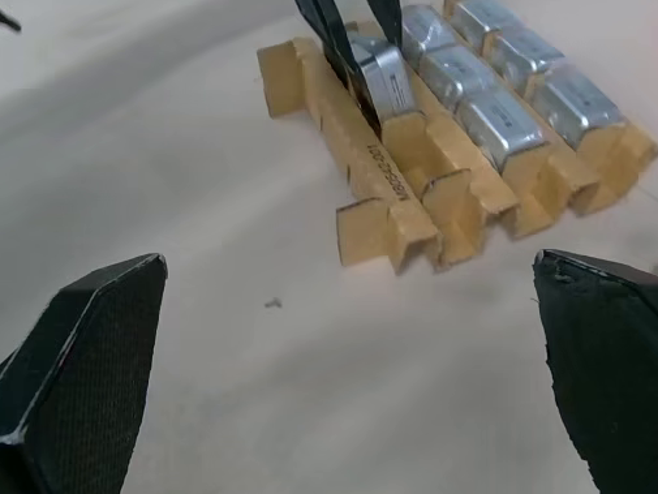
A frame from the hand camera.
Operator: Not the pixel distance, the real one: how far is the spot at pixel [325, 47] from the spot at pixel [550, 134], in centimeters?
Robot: Roughly 14.2 centimeters
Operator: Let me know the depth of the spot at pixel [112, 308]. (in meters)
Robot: Roughly 0.074 meters
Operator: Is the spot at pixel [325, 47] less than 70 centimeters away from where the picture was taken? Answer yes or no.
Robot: Yes
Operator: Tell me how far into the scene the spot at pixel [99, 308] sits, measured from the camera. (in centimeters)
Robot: Roughly 7.0 centimeters
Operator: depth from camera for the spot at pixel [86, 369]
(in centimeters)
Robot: Roughly 6.5 centimeters
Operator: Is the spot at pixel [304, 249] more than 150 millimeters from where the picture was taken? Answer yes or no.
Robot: Yes
